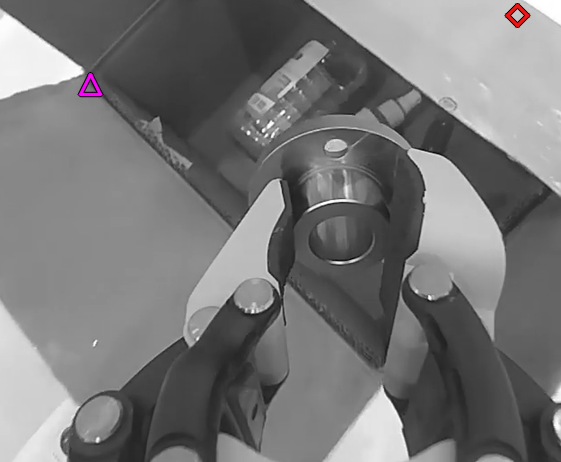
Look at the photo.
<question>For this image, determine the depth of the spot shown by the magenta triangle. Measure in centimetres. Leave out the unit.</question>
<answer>33.0</answer>
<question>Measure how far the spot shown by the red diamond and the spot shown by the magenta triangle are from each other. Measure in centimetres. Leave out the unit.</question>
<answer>30.4</answer>
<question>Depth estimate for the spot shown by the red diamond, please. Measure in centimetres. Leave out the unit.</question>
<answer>23.8</answer>
